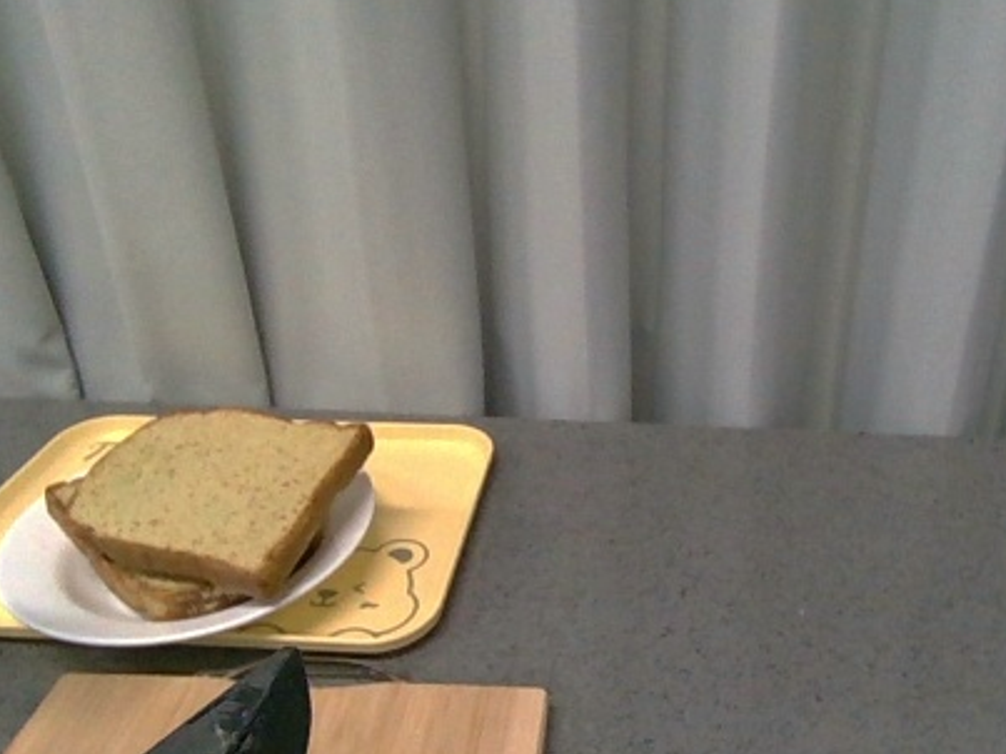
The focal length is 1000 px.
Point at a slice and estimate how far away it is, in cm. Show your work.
Pixel: (205, 495)
Opposite edges: (84, 480), (329, 514)
Span in pixels = √((329 - 84)² + (514 - 480)²) = 247 px
Actual span ≈ 13.4 cm
Distance from the camera = focal length · actual span / span in pixels = 1000 · 13.4 / 247 = 54.3 cm
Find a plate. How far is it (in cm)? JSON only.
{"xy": [46, 582], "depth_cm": 52.1}
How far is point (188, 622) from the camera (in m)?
0.501
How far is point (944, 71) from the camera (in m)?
0.613
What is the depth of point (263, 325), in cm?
72.5
